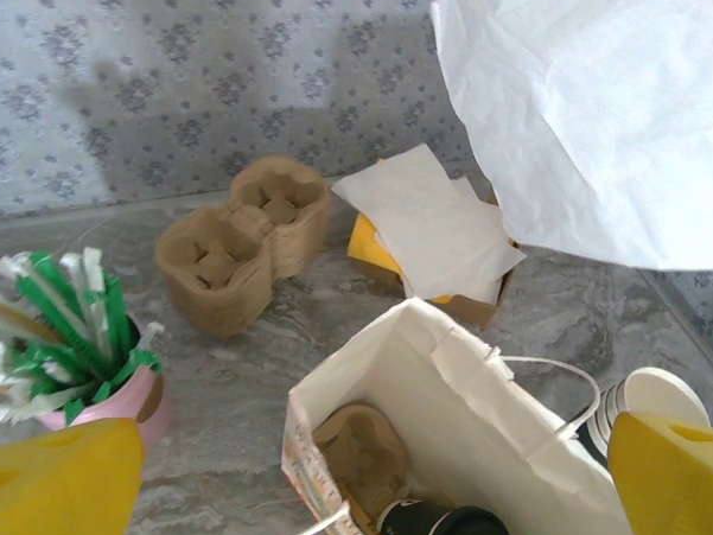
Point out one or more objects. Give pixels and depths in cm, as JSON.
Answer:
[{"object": "yellow-and-brown box", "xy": [370, 244], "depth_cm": 61.4}, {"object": "brown carrier insert", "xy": [362, 450], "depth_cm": 49.6}]

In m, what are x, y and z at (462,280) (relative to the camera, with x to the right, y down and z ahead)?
(0.147, 0.018, 0.647)

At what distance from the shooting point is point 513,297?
0.69m

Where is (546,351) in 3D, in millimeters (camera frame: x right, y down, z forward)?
(267, 118, 646)

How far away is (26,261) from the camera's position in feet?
1.16

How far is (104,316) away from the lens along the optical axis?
15.21 inches

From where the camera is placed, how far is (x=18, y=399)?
31.2 centimetres

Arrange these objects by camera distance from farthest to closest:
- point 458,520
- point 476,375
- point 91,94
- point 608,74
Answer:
1. point 91,94
2. point 458,520
3. point 476,375
4. point 608,74

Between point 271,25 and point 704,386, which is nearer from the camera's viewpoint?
point 271,25

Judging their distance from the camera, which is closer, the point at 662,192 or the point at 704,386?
the point at 662,192

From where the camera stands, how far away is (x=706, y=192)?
0.24 metres

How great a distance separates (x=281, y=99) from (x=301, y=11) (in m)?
0.12

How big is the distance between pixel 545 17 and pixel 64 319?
40.4 centimetres

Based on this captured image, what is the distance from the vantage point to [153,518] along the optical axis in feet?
1.51

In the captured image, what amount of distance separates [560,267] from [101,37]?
699 millimetres

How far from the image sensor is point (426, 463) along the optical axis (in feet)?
1.55

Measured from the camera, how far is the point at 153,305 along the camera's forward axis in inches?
23.32

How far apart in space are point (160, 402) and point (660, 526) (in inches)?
18.47
